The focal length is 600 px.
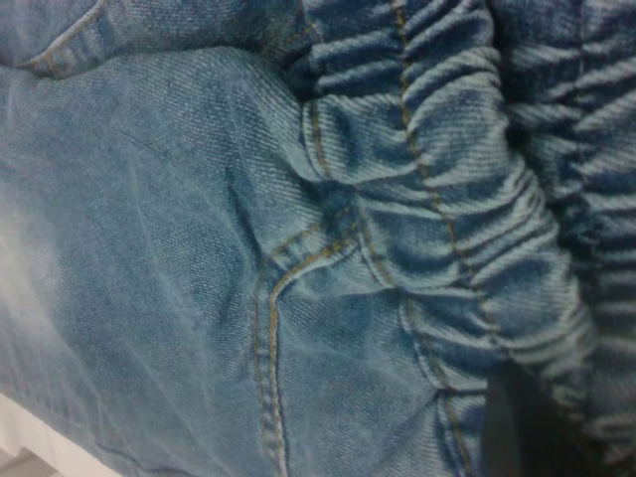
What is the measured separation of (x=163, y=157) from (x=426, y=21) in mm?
88

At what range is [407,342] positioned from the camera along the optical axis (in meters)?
0.131

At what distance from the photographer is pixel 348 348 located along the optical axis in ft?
0.484

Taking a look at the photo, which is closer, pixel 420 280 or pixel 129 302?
pixel 420 280

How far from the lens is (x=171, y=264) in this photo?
0.614 ft

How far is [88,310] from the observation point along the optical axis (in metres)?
0.254

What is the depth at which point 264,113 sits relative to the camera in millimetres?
132

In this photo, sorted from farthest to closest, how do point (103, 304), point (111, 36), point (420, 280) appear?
1. point (103, 304)
2. point (111, 36)
3. point (420, 280)

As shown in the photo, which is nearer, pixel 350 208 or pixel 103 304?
pixel 350 208

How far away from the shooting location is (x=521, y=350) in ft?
0.366

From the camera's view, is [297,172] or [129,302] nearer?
[297,172]

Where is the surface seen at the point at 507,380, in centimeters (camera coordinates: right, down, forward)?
(3.6, 2.6, 11.4)

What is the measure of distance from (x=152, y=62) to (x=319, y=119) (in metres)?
0.057

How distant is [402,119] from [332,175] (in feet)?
0.066

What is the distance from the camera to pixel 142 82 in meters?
0.158

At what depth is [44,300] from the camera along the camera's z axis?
28.4 centimetres

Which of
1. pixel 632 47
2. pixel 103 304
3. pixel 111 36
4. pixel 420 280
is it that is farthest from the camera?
pixel 103 304

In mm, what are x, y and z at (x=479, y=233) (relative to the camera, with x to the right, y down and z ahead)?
(30, -2, 108)

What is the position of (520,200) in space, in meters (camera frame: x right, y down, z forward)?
(0.035, -0.007, 0.102)

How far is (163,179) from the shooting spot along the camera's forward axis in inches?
6.84

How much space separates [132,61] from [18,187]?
118 mm

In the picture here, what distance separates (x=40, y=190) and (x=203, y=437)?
11.5cm

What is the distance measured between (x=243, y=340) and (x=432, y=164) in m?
0.092
